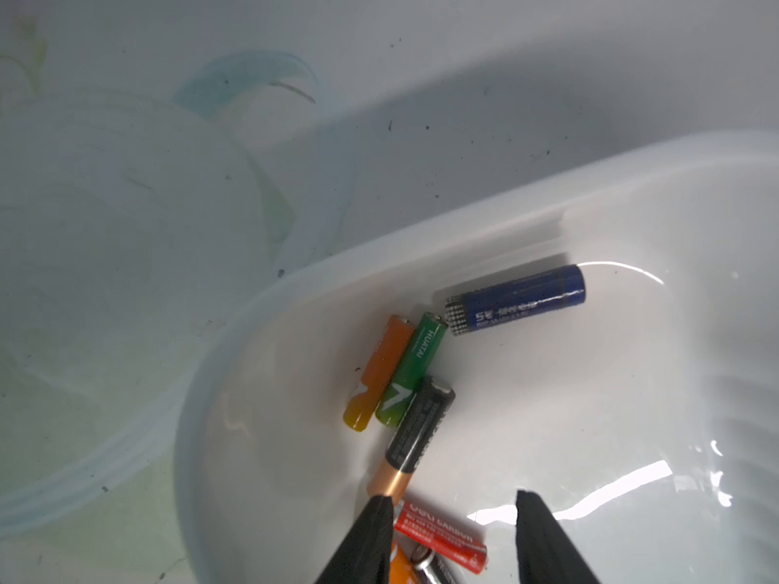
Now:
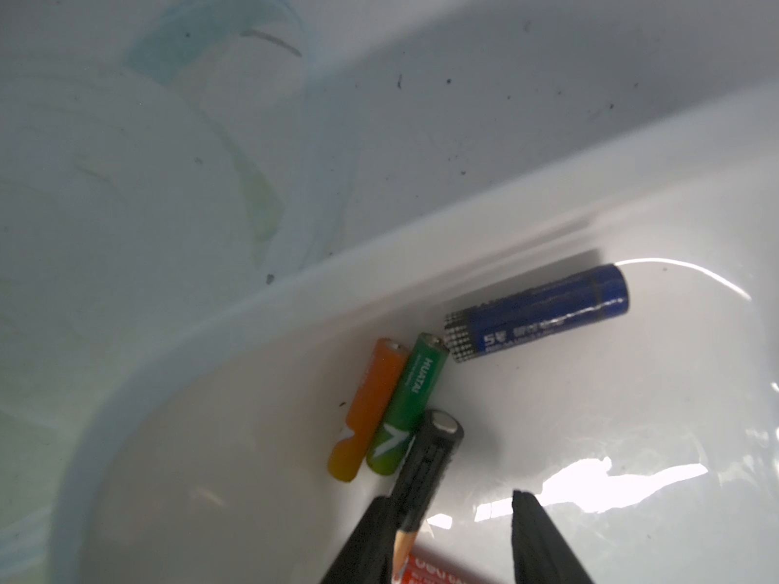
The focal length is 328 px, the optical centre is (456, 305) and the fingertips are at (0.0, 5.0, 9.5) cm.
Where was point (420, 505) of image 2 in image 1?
[416, 450]
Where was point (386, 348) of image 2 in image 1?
[397, 321]
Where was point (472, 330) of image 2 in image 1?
[467, 309]
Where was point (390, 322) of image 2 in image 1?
[399, 303]
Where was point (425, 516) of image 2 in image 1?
[419, 460]
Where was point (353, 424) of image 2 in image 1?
[367, 382]
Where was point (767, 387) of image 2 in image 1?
[691, 365]
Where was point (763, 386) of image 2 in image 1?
[688, 365]
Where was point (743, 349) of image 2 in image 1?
[672, 335]
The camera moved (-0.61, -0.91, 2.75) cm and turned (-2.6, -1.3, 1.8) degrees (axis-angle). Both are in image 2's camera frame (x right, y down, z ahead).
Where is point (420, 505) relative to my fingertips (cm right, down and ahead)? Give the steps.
Match in image 1: (416, 450)
Lens distortion: small
With the camera's turn undone = (416, 450) rotated by (2.6, 1.3, -1.8) degrees = (428, 433)
Shift in y = 433 - 505 = -72 px
Pixels from centre = 433 - 305 = 128 px
Depth = (focal length * move down - pixels from centre * move ahead) / shift = (328 * (-0.91) - 128 * 2.75) / (-72) = (-298.48 - 352) / (-72) = -650.48 / (-72) = 9.0 cm
Right of the camera ≈ -1.0 cm
Down from the camera ≈ 5.1 cm
From the fingertips = (right, down, depth) - fingertips = (-1.0, 5.1, 9.0) - (0.0, 5.0, 9.5) = (-1.0, 0.1, -0.5) cm
Is that point where the fingertips would close? yes
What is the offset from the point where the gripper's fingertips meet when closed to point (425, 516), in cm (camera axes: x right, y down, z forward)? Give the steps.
Match in image 1: (419, 460)
Lens distortion: small
With the camera's turn undone = (419, 460) rotated by (2.6, 1.3, -1.8) degrees = (432, 443)
Shift in y = 443 - 516 = -73 px
Pixels from centre = 443 - 305 = 138 px
Depth = (focal length * move down - pixels from centre * move ahead) / shift = (328 * (-0.91) - 138 * 2.75) / (-73) = (-298.48 - 379.5) / (-73) = -677.98 / (-73) = 9.3 cm
Right of the camera ≈ -0.9 cm
Down from the camera ≈ 5.6 cm
From the fingertips = (right, down, depth) - fingertips = (-0.9, 5.6, 9.3) - (0.0, 5.0, 9.5) = (-0.9, 0.6, -0.2) cm
Is that point where the fingertips would close? yes
